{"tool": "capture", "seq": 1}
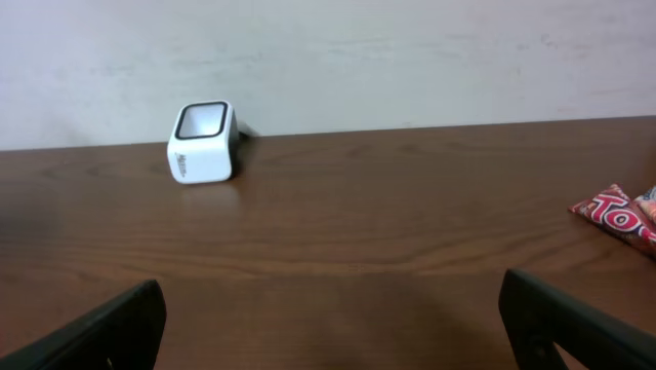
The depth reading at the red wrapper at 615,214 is 33.4 cm.
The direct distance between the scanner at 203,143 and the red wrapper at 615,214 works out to 48.1 cm.
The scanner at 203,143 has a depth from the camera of 45.0 cm.
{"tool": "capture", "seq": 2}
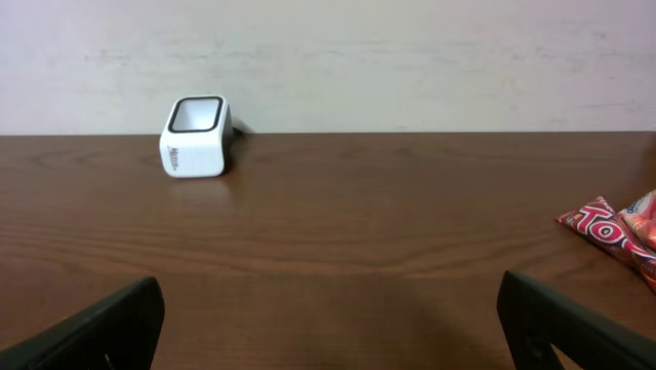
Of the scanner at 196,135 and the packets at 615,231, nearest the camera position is the packets.
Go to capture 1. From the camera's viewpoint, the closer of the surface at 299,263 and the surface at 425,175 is the surface at 299,263.
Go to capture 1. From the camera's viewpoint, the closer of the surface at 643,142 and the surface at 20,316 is the surface at 20,316.
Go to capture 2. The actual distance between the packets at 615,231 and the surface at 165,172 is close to 56.2 cm.
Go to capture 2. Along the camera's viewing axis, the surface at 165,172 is 50.1 cm out.
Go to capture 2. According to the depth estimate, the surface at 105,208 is 42.4 cm from the camera.
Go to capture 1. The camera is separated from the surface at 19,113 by 60.4 cm.
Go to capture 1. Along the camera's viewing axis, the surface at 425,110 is 59.2 cm out.
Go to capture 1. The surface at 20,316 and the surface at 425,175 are 47.3 cm apart.
